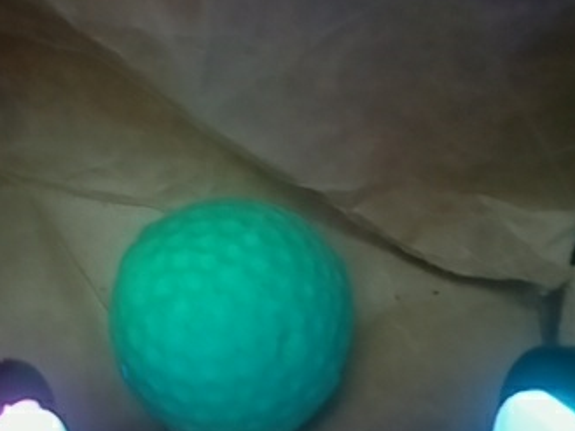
what is distance of the point at (6, 75) to the camera
Give it in cm. Number only. Answer: 10
Need the farther of the point at (457, 367) and the point at (28, 27) from the camera. Answer: point at (457, 367)
Depth ordering question: the point at (247, 341) in front of the point at (6, 267) relative to the camera? Write 1 for yes and 0 for no. Answer: 1
Camera-to-point at (535, 314) range in cm? Number only. Answer: 12
If I'm looking through this camera, how far away is the point at (161, 136) in cm? Number only. Answer: 11
What's the spatial distance between the point at (457, 367) and the point at (6, 267) in cm? Number only. Answer: 9
